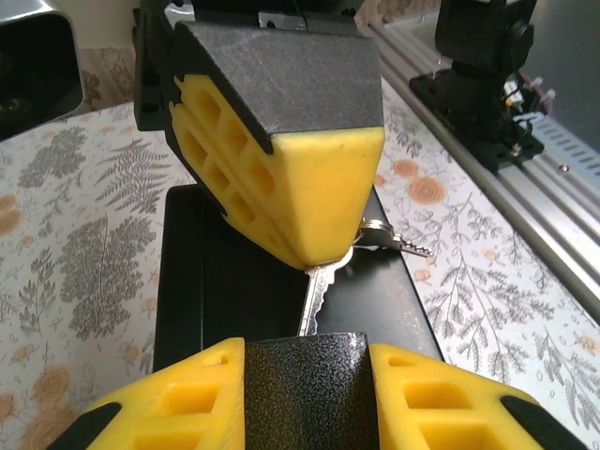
The image puts the black box at [187, 281] at a depth of 13.8 cm.
The image puts pixel [265, 97] at a depth of 8.6 cm.
The image puts pixel [276, 317] at a depth of 12.6 cm.
